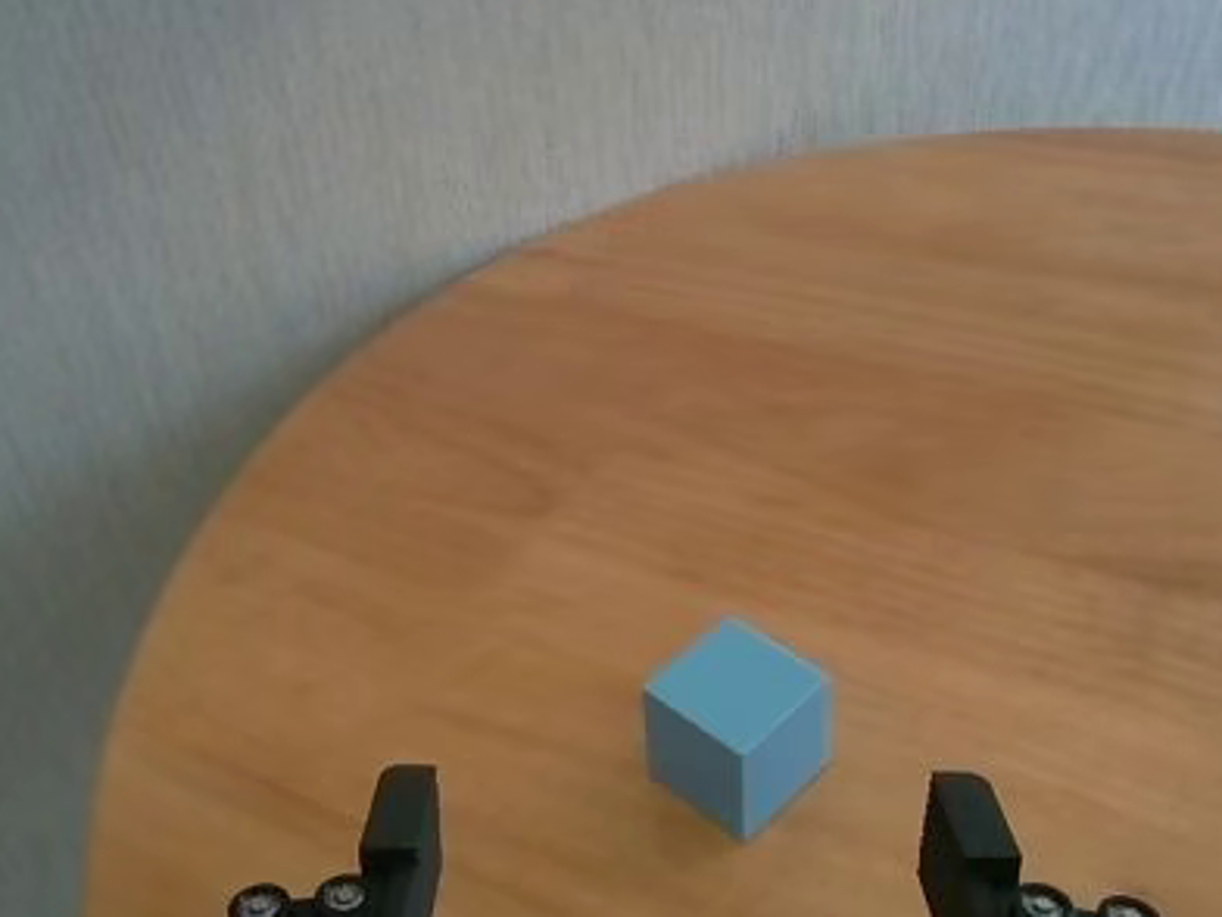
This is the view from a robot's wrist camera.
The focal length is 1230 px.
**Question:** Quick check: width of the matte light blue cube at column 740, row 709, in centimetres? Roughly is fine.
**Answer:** 4 centimetres.

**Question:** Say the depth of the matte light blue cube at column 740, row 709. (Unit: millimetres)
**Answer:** 262 millimetres.

